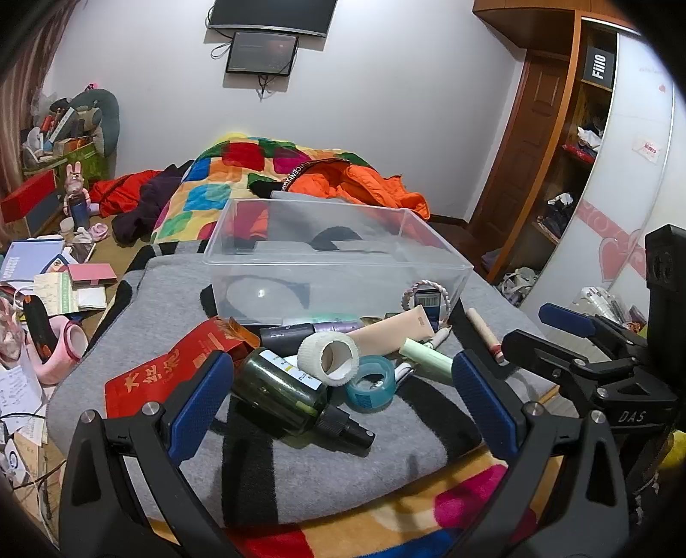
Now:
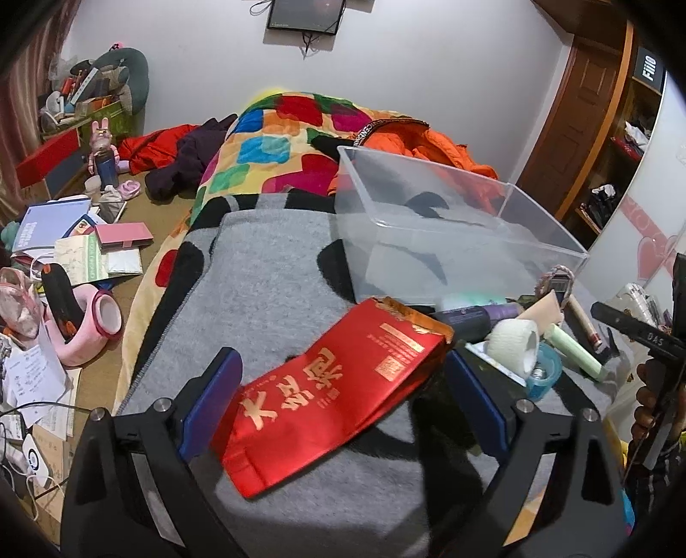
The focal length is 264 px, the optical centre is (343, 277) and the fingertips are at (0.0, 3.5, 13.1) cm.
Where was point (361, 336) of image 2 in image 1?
[195, 341]
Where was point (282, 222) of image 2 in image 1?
[188, 264]
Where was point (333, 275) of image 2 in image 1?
[208, 304]
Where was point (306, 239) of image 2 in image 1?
[201, 277]
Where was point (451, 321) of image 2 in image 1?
[272, 334]
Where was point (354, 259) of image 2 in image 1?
[216, 290]
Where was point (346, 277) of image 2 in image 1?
[214, 304]
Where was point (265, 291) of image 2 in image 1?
[160, 314]
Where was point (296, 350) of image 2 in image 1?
[166, 352]
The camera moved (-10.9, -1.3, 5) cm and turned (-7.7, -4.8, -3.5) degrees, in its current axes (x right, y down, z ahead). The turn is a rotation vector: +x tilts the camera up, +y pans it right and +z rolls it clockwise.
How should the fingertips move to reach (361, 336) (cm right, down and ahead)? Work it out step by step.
Same point in image 1: (195, 341)
Lens distortion: too large to triangulate
Estimated depth ≈ 13.7 cm
Right of the camera = (x - centre x) · depth / focal length = (361 - 343) · 13.7 / 264 = 0.9 cm
Down from the camera = (y - centre y) · depth / focal length = (336 - 277) · 13.7 / 264 = 3.1 cm
Offset = (right, down, depth) - fingertips = (0.9, 3.1, 13.7) - (0.0, 3.5, 13.1) = (0.9, -0.4, 0.6) cm
Would the fingertips close on that exact spot? maybe
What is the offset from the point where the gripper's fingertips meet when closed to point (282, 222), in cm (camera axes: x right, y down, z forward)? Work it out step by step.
Same point in image 1: (188, 264)
Lens distortion: too large to triangulate
Estimated depth ≈ 24.9 cm
Right of the camera ≈ -5.9 cm
Down from the camera ≈ -5.4 cm
Offset = (right, down, depth) - fingertips = (-5.9, -5.4, 24.9) - (0.0, 3.5, 13.1) = (-5.9, -8.9, 11.8) cm
Would the fingertips close on that exact spot? no
